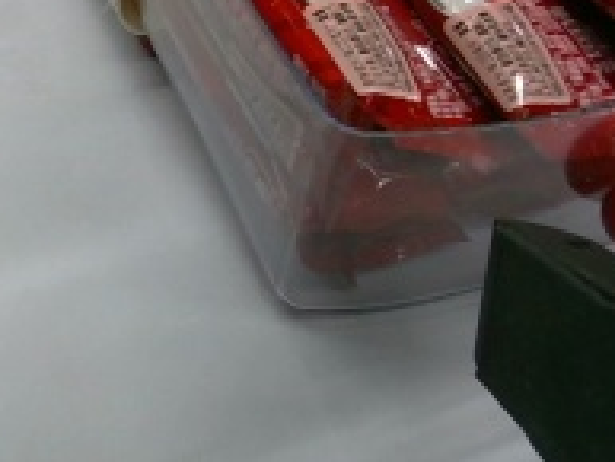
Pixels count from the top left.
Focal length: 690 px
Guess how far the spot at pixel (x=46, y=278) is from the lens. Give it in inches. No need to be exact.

6 in

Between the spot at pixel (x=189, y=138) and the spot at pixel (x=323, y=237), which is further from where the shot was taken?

the spot at pixel (x=189, y=138)

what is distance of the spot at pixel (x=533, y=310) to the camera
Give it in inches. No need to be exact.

4 in

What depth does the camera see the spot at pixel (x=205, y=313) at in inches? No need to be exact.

6 in

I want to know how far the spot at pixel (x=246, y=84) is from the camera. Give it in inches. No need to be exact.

5 in

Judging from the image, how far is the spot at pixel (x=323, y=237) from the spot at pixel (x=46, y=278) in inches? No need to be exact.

3 in

